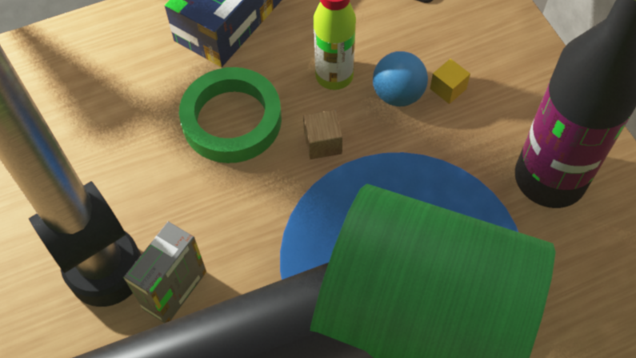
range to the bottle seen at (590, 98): 65 cm
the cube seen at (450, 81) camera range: 86 cm
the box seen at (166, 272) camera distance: 70 cm
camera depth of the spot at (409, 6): 95 cm
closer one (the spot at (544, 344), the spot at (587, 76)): the spot at (587, 76)
